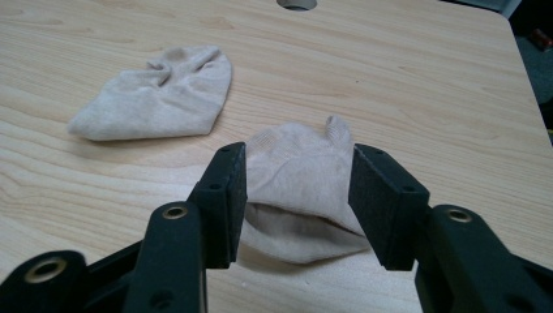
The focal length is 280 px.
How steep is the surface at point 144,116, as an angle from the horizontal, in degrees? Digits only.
25
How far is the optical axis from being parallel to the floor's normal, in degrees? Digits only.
37
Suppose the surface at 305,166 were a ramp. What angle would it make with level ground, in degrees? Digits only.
16
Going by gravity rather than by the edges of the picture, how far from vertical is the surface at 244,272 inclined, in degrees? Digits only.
90
